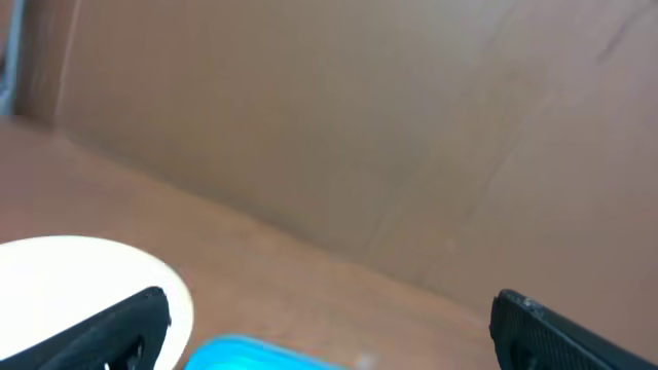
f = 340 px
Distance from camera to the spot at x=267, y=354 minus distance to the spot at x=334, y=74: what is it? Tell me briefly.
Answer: About -213 mm.
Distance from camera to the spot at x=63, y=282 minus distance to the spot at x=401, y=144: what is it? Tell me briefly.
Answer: About -280 mm.
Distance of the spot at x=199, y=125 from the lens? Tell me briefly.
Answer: Looks like 605 mm.
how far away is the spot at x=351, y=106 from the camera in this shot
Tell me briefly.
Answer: 578 mm, roughly.
